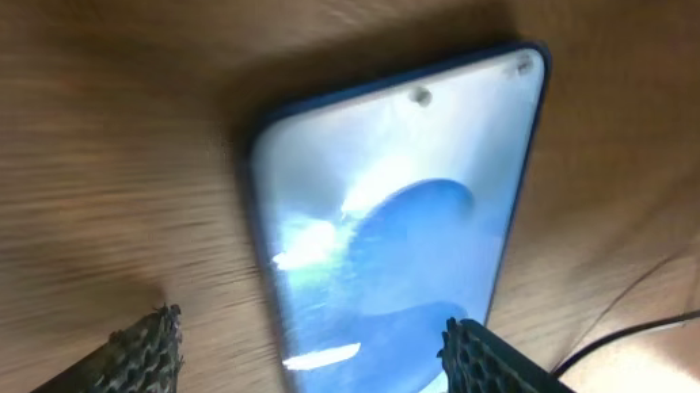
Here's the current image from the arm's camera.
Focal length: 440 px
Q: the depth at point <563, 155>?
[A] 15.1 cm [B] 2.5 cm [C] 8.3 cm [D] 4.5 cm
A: A
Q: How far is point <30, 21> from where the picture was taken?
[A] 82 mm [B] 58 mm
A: B
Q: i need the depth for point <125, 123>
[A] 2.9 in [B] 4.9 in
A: A
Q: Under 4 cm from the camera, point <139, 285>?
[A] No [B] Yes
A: A
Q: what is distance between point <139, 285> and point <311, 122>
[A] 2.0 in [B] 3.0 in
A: A
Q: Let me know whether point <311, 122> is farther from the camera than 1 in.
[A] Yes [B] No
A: A
